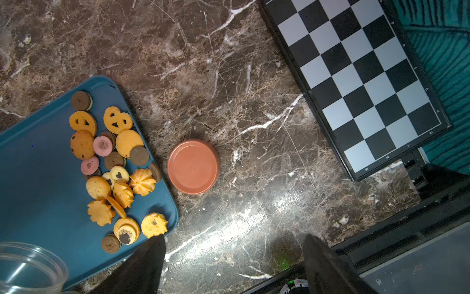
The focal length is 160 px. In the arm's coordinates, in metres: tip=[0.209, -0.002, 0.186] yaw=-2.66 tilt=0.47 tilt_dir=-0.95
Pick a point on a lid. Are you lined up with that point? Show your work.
Lid: pixel (193, 161)
Spot straight below the gripper: (241, 183)
Gap right in the picture ≈ -0.074 m
Gap up in the picture ≈ 0.034 m
Picture right, in the arm's axes = (cos(yaw), sin(yaw)) = (cos(-2.66), sin(-2.66)) = (-0.886, -0.463)
Picture up, in the arm's axes = (-sin(yaw), cos(yaw)) = (0.463, -0.886)
Move = gap right × picture right + gap up × picture up = -0.074 × (-0.886, -0.463) + 0.034 × (0.463, -0.886) = (0.081, 0.004) m
Goal = tip + move = (0.209, -0.002) + (0.081, 0.004) = (0.290, 0.002) m
Distance to move = √(0.081² + 0.004²) = 0.081 m
Lined up (within 0.02 m)? 0.081 ≥ 0.02, so no
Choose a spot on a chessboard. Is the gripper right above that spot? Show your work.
Chessboard: pixel (343, 44)
Spot straight below the gripper: (241, 183)
Gap right in the picture ≈ 0.142 m
Gap up in the picture ≈ 0.190 m
Picture right, in the arm's axes = (cos(yaw), sin(yaw)) = (cos(-2.66), sin(-2.66)) = (-0.886, -0.463)
Picture up, in the arm's axes = (-sin(yaw), cos(yaw)) = (0.463, -0.886)
Move = gap right × picture right + gap up × picture up = 0.142 × (-0.886, -0.463) + 0.190 × (0.463, -0.886) = (-0.038, -0.234) m
Goal = tip + move = (0.209, -0.002) + (-0.038, -0.234) = (0.171, -0.236) m
Distance to move = √((-0.038)² + (-0.234)²) = 0.237 m
Lined up (within 0.02 m)? 0.237 ≥ 0.02, so no
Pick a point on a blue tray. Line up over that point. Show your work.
Blue tray: pixel (44, 197)
Spot straight below the gripper: (241, 183)
Gap right in the picture ≈ -0.342 m
Gap up in the picture ≈ -0.027 m
Picture right, in the arm's axes = (cos(yaw), sin(yaw)) = (cos(-2.66), sin(-2.66)) = (-0.886, -0.463)
Picture up, in the arm's axes = (-sin(yaw), cos(yaw)) = (0.463, -0.886)
Move = gap right × picture right + gap up × picture up = -0.342 × (-0.886, -0.463) + (-0.027) × (0.463, -0.886) = (0.291, 0.182) m
Goal = tip + move = (0.209, -0.002) + (0.291, 0.182) = (0.500, 0.180) m
Distance to move = √(0.291² + 0.182²) = 0.343 m
Lined up to begin with (within 0.02 m)? 0.343 ≥ 0.02, so no
